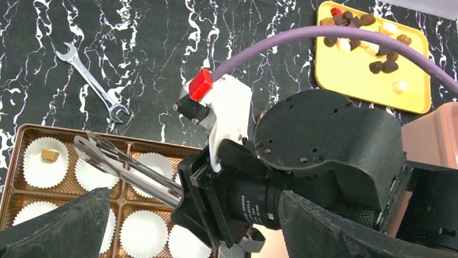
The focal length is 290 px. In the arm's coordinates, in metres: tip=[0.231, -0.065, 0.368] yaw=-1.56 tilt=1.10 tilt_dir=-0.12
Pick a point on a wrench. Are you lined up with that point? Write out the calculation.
Wrench: pixel (115, 107)
Spot straight below the gripper: (145, 213)
Gap right in the picture ≈ -0.058 m
Gap up in the picture ≈ 0.183 m
Picture right, in the arm's axes = (cos(yaw), sin(yaw)) = (cos(-1.56), sin(-1.56)) = (0.011, -1.000)
Picture up, in the arm's axes = (-sin(yaw), cos(yaw)) = (1.000, 0.011)
Move = gap right × picture right + gap up × picture up = -0.058 × (0.011, -1.000) + 0.183 × (1.000, 0.011) = (0.182, 0.060) m
Target = tip + move = (0.231, -0.065) + (0.182, 0.060) = (0.413, -0.005) m
Distance to move = √(0.182² + 0.060²) = 0.192 m
Lined up (within 0.02 m)? 0.192 ≥ 0.02, so no
